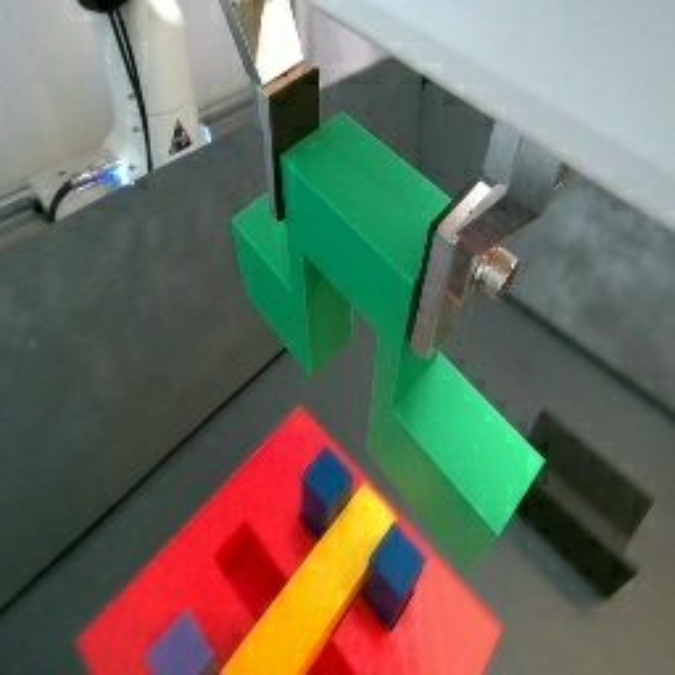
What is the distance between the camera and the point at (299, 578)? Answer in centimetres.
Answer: That's 30.6 cm.
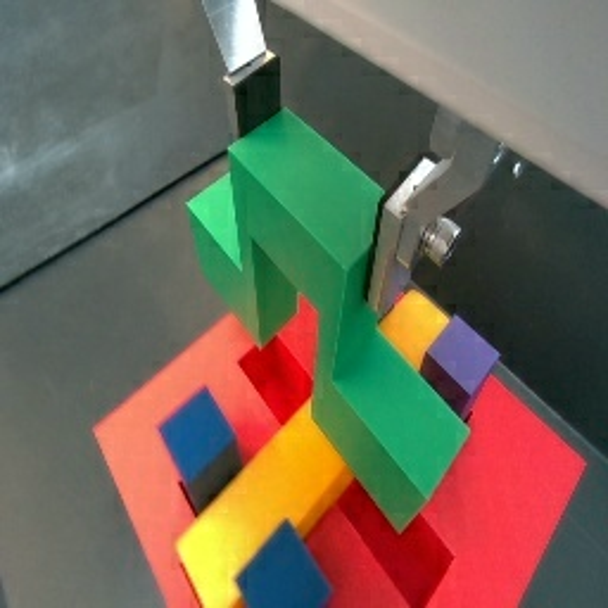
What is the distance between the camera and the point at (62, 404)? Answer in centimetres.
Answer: That's 31.8 cm.
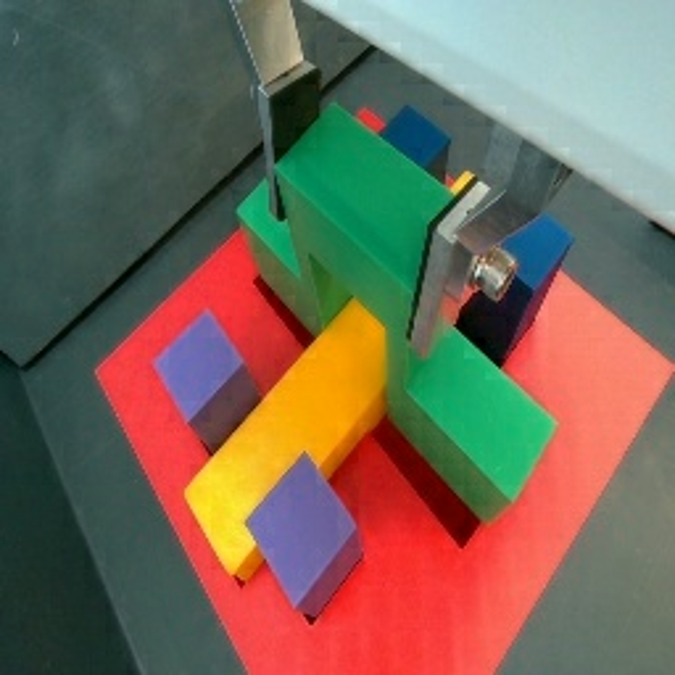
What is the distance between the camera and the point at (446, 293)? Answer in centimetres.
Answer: That's 12.0 cm.
